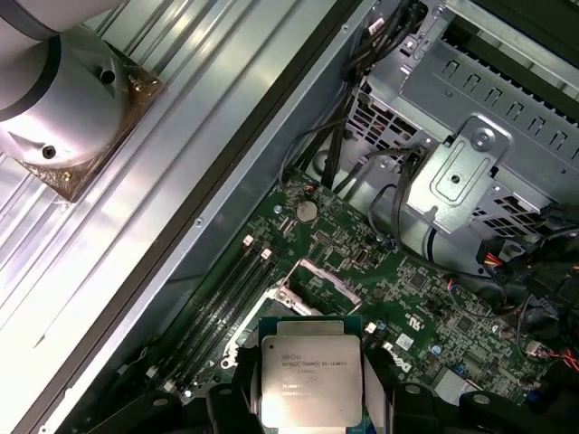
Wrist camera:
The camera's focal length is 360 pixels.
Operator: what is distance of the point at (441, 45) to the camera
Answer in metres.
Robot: ~0.27 m
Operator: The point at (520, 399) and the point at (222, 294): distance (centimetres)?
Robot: ~29 cm
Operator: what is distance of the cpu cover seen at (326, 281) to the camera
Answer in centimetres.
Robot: ~34 cm
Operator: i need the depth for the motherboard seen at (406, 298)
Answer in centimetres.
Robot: ~33 cm
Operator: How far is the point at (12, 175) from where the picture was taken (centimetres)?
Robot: ~38 cm
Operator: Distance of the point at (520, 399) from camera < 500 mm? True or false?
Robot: True
